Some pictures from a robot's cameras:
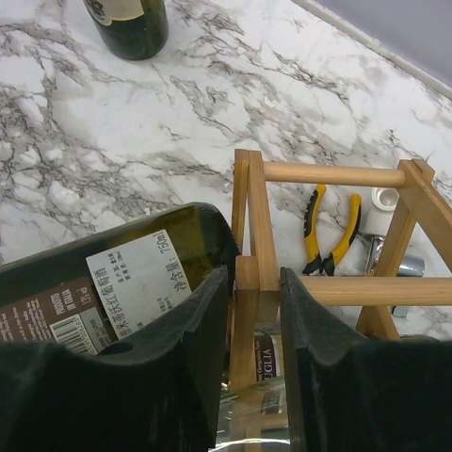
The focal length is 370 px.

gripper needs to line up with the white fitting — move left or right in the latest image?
right
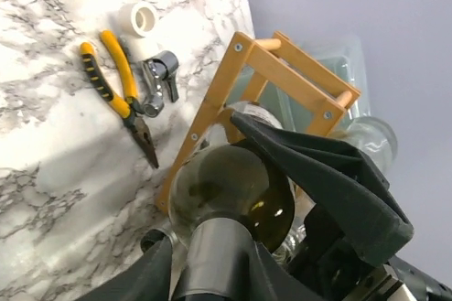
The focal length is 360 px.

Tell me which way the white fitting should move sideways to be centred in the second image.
right
